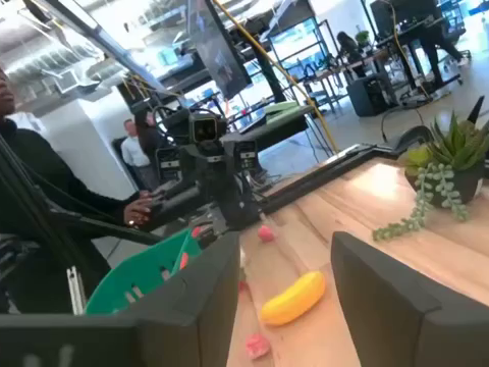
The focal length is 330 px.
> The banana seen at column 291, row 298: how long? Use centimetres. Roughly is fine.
9cm
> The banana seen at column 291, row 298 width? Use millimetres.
35mm
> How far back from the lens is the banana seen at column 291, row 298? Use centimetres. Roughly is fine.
39cm
